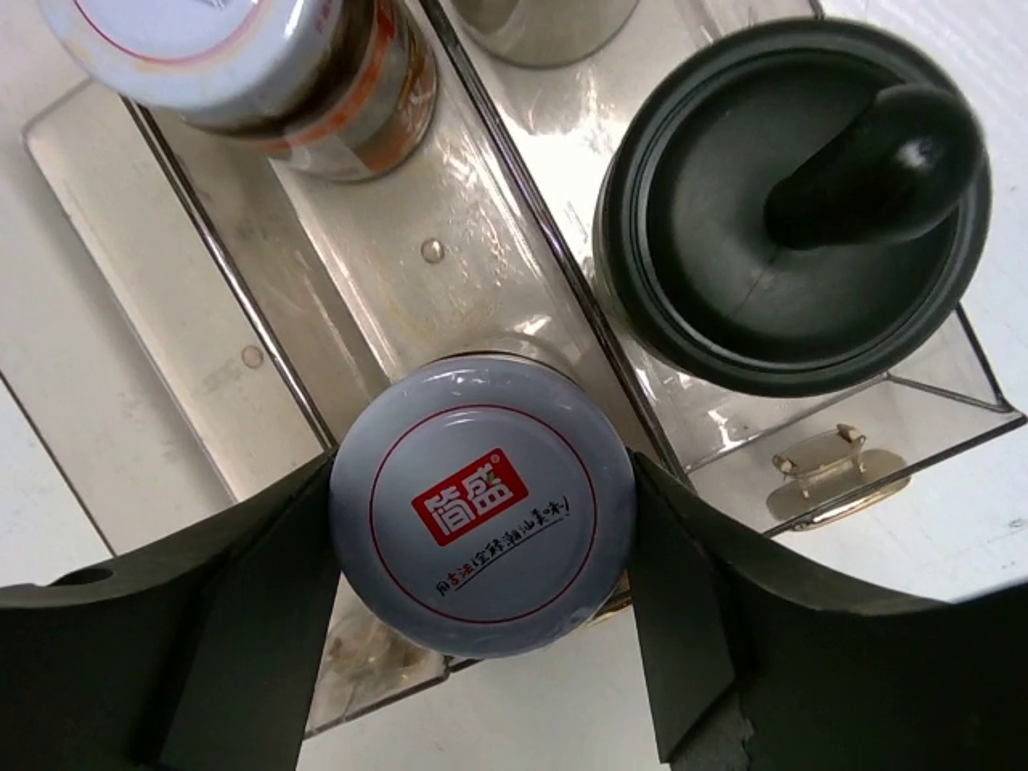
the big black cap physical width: 2.4 inches
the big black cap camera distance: 3.6 inches
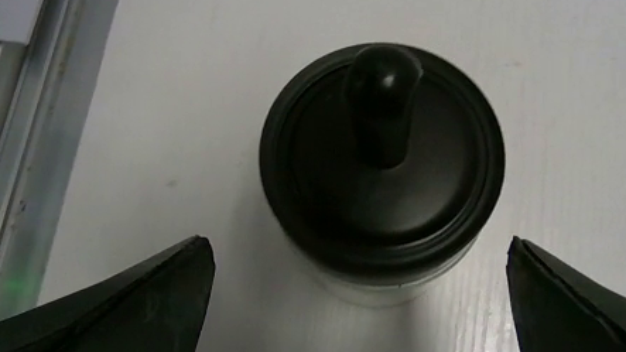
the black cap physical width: 2.4 inches
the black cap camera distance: 5.1 inches
